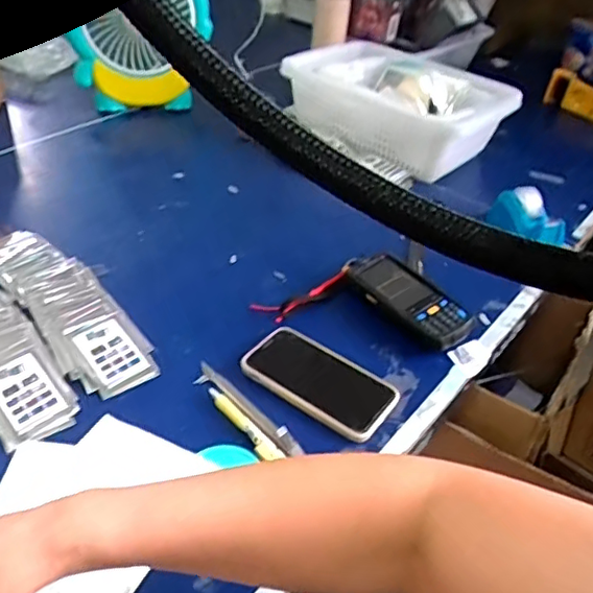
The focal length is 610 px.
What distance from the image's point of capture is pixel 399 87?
119.3 centimetres

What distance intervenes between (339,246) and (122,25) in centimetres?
59.5

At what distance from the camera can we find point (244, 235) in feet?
2.757

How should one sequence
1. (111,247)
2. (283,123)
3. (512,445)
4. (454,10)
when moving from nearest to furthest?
1. (111,247)
2. (512,445)
3. (283,123)
4. (454,10)

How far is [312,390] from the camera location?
2.004 ft

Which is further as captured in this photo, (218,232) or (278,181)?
(278,181)

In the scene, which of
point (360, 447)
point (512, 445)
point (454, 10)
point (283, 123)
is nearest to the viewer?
point (360, 447)

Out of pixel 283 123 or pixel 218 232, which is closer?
pixel 218 232

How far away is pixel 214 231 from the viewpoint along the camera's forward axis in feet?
2.750

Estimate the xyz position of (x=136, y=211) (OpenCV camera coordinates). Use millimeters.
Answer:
(-223, -119, 856)

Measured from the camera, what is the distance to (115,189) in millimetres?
907

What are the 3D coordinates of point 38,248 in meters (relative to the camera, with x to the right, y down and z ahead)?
(-0.314, -0.058, 0.746)

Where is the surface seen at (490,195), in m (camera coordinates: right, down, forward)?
(0.331, -0.172, 1.050)

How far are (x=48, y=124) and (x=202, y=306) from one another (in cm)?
63.1

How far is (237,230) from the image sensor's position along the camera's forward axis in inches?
33.41

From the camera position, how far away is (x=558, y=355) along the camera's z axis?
45.27 inches

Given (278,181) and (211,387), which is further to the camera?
(278,181)

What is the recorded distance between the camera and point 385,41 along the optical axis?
124.8 cm

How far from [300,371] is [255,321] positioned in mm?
95

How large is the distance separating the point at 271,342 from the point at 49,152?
0.614 meters

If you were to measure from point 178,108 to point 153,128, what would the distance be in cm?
6.6

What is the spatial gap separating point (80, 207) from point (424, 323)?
1.666ft

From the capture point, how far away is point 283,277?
2.518 ft
